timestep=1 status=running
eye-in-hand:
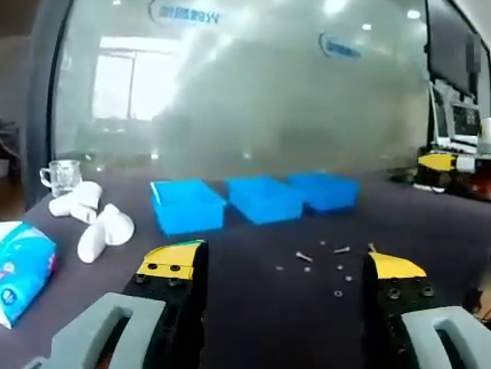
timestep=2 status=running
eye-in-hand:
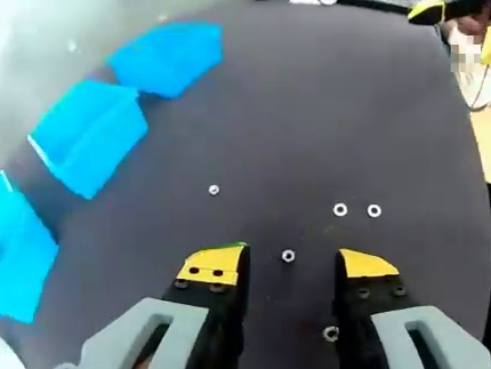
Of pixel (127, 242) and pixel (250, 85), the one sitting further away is pixel (250, 85).
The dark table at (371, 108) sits 0.221 m from the camera.
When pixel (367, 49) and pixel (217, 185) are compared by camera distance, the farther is pixel (367, 49).
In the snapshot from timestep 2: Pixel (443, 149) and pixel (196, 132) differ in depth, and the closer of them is pixel (443, 149).
